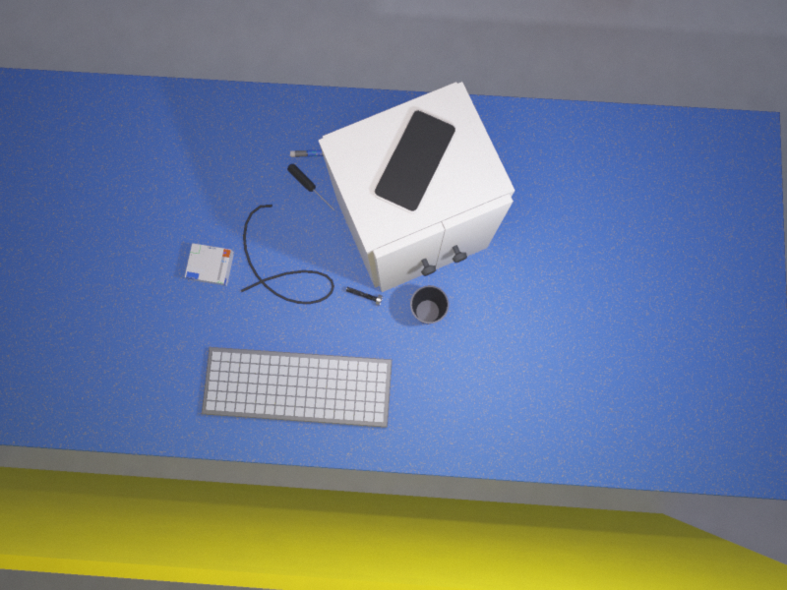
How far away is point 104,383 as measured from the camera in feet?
4.107

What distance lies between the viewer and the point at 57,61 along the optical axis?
2.064 m

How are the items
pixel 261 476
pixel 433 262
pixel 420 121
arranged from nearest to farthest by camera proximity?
1. pixel 420 121
2. pixel 433 262
3. pixel 261 476

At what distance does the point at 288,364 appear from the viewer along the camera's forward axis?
1.240 metres

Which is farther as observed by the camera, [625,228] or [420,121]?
[625,228]

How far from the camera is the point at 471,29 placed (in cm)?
206.9

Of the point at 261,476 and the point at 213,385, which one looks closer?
the point at 213,385

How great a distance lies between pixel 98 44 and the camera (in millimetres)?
2073

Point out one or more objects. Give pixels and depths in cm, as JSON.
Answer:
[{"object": "cup", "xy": [429, 304], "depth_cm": 126.7}]

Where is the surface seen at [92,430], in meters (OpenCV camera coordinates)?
(-0.580, 0.261, 1.237)

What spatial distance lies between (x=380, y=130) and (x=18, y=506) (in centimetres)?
103.9

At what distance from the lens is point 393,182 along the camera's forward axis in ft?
3.245

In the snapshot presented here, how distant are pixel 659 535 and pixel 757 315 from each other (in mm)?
555

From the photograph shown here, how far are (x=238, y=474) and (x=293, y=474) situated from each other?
158 mm

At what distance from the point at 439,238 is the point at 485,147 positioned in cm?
16.0

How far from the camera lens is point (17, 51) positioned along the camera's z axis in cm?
207.2

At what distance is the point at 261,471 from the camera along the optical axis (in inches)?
72.48

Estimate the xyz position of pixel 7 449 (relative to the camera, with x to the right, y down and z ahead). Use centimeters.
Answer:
(-112.0, 44.9, 185.9)
